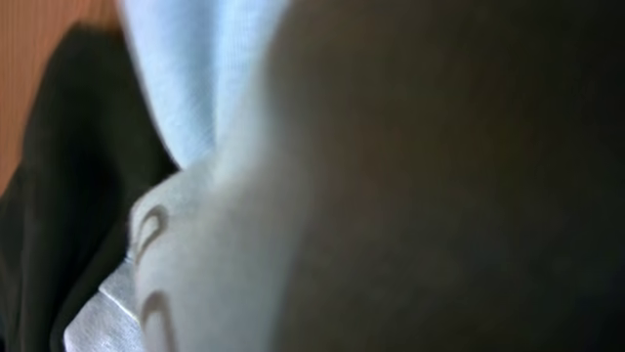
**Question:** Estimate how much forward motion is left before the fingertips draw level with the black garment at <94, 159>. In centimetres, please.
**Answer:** 7.6

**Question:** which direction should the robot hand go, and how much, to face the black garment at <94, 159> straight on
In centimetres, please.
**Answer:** left: 11.0, then up: 1.1

